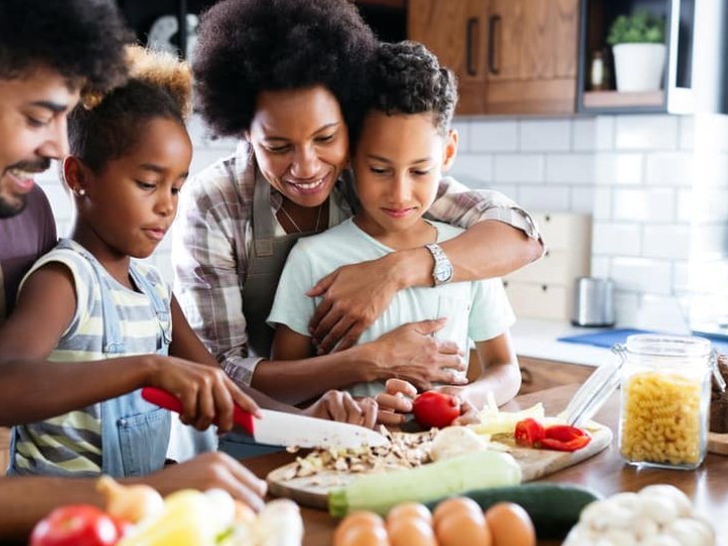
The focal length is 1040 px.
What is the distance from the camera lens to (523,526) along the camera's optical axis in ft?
3.25

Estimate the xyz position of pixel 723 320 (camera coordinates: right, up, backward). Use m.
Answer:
(1.10, -0.15, -3.20)

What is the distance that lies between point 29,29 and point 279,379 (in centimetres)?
81

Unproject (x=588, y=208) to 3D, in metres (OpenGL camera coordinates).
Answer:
(0.81, 0.23, -3.76)

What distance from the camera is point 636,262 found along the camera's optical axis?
355cm

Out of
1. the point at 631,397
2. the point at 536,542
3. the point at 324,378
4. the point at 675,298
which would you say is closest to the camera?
the point at 536,542

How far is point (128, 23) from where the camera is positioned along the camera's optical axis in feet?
10.4

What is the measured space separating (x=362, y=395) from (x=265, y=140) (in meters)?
0.50

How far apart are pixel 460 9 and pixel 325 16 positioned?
1.89 meters

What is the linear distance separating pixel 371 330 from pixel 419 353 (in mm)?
149

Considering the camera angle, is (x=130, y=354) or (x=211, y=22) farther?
(x=211, y=22)

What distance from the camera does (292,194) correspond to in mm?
1877

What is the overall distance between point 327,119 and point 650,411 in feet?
2.43

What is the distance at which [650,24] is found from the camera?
3.29m

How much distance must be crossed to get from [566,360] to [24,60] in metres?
2.05

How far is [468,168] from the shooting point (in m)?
4.07

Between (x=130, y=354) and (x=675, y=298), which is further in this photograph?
(x=675, y=298)

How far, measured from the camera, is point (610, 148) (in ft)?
11.7

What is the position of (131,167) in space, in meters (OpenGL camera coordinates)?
(-0.35, 0.16, -1.56)

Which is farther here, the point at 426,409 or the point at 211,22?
the point at 211,22

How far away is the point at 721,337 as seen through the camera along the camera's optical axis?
3.18 metres

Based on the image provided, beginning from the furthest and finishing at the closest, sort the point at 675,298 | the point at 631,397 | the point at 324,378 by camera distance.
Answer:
the point at 675,298 → the point at 324,378 → the point at 631,397

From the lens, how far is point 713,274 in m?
3.50
